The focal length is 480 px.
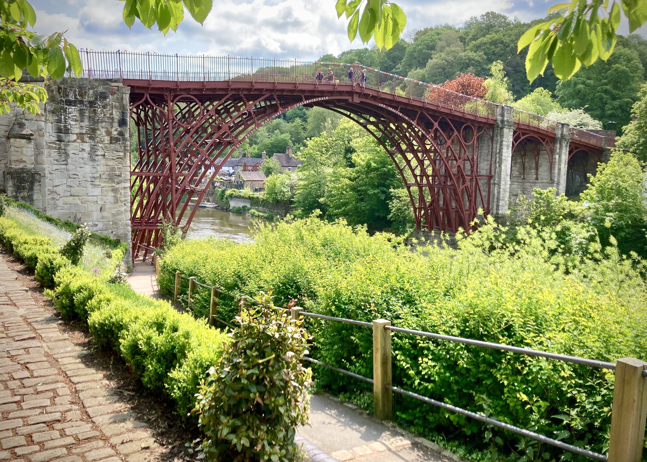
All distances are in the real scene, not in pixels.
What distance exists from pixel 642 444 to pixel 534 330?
1.59 metres

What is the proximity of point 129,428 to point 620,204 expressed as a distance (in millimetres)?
22107

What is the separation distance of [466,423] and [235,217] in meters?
48.9

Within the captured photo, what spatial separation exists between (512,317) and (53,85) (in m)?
14.6

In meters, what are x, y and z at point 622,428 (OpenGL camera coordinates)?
(1.75, -1.16, -2.80)

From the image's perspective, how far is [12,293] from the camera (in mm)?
6773

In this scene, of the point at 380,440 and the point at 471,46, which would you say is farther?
the point at 471,46

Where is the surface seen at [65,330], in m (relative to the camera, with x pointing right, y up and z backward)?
(-3.06, -1.18, -5.67)

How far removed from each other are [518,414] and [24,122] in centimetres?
1466

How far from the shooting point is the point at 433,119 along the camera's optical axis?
25.0 metres

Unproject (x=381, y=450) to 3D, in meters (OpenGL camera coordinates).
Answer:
(0.47, -1.77, -3.84)

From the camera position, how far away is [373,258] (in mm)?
7062

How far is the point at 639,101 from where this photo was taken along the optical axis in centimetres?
3027

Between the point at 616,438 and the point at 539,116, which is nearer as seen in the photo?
the point at 616,438

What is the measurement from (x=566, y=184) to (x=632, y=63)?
37.2 ft

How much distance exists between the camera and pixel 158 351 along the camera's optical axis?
4.27 meters

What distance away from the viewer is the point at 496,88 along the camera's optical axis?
40188 mm

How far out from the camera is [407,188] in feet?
88.5

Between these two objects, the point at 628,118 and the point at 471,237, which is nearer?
the point at 471,237

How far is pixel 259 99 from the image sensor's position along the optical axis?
59.9 feet

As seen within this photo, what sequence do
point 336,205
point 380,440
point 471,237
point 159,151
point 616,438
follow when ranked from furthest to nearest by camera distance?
point 336,205
point 159,151
point 471,237
point 380,440
point 616,438

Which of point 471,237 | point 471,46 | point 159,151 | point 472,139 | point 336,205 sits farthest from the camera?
point 471,46

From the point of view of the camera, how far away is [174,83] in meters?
16.1
